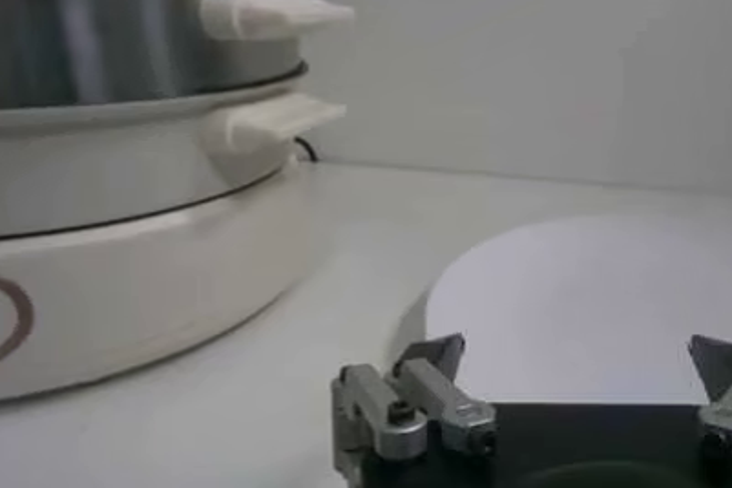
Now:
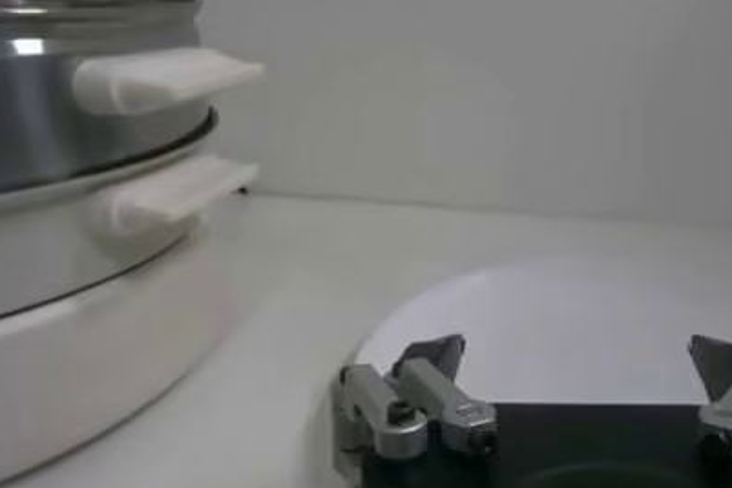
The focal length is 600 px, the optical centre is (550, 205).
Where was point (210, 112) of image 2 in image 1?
[301, 62]
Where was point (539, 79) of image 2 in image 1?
[600, 50]
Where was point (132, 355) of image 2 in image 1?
[233, 273]
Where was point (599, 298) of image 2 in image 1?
[662, 253]
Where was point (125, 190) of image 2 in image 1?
[237, 112]
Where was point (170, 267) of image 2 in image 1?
[266, 197]
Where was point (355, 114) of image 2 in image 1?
[421, 85]
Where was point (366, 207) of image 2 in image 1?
[429, 176]
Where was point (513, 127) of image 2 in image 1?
[574, 98]
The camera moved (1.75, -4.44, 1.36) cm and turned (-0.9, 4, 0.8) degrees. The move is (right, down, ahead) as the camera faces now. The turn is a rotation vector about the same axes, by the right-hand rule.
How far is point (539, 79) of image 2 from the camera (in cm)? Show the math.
Same point in image 1: (600, 50)
Lens distortion: small
Without the rotation = (600, 50) rotated by (0.9, -4, -0.8) degrees = (556, 40)
Disparity in y = 40 - 79 = -39 px
Pixels from centre = 40 - 205 = -165 px
Depth = (focal length * move down - pixels from centre * move ahead) / disparity = (600 * (-4.44) - (-165) * 1.36) / (-39) = (-2664 - (-224.4)) / (-39) = -2439.6 / (-39) = 62.6 cm
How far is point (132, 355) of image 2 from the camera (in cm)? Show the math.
Same point in image 1: (233, 273)
Lens distortion: small
Without the rotation = (233, 273) rotated by (0.9, -4, -0.8) degrees = (179, 271)
Disparity in y = 271 - 355 = -84 px
Pixels from centre = 271 - 205 = 66 px
Depth = (focal length * move down - pixels from centre * move ahead) / disparity = (600 * (-4.44) - 66 * 1.36) / (-84) = (-2664 - 89.76) / (-84) = -2753.76 / (-84) = 32.8 cm
